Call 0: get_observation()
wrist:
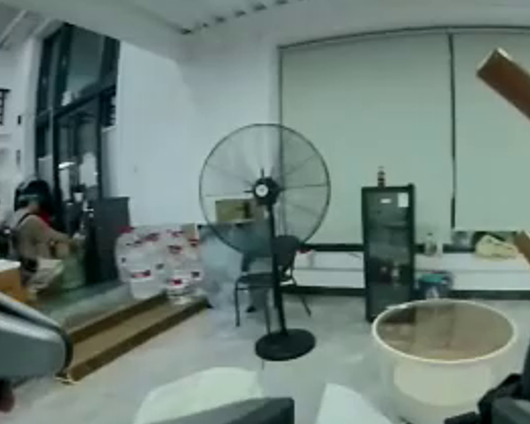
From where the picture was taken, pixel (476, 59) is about 223 cm away.
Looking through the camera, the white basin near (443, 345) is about 126 cm away.
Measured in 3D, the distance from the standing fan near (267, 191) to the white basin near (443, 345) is 133 cm.
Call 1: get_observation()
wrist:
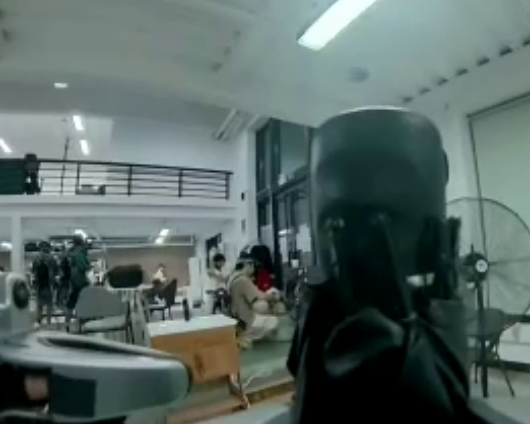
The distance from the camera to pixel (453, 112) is 266 cm.
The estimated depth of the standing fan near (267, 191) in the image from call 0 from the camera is 190 cm.
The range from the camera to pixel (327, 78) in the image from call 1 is 287 cm.
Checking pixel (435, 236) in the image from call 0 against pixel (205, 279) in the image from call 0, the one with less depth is pixel (435, 236) in the image from call 0.
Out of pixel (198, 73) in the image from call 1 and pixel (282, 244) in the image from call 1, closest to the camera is pixel (198, 73) in the image from call 1.
